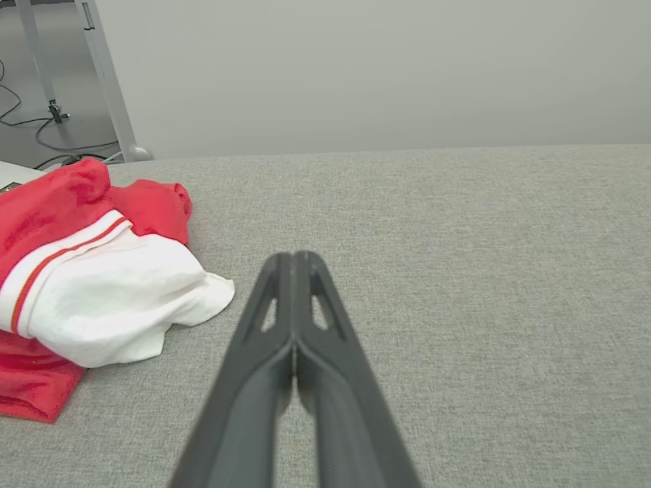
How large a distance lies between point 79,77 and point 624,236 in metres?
1.62

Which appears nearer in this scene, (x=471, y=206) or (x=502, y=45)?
(x=471, y=206)

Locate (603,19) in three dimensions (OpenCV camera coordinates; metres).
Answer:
(0.299, -0.243, 0.547)

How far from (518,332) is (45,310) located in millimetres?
234

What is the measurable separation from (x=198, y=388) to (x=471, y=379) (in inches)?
5.24

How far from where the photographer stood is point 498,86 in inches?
23.62

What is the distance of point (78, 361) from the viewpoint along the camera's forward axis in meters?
0.23

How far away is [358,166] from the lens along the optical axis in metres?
0.41

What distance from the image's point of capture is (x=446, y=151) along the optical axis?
0.43 m

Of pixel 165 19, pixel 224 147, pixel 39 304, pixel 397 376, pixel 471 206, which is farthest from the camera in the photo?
pixel 224 147

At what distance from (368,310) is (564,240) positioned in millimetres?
136

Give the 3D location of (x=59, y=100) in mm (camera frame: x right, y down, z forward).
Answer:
(-784, -425, 1356)

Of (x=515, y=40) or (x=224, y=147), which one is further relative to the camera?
(x=224, y=147)

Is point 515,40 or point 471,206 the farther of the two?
point 515,40

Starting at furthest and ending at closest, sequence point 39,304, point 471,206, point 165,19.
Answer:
point 165,19 → point 471,206 → point 39,304

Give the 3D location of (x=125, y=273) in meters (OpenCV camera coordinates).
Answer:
(-0.103, 0.015, 0.242)

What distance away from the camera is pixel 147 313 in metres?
0.25

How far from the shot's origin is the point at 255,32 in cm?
57.0

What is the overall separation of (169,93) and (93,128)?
734 mm

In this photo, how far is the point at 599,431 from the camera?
0.22m

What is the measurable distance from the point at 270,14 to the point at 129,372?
1.494ft

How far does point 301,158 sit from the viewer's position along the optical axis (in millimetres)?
433

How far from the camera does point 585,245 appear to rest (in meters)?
0.31
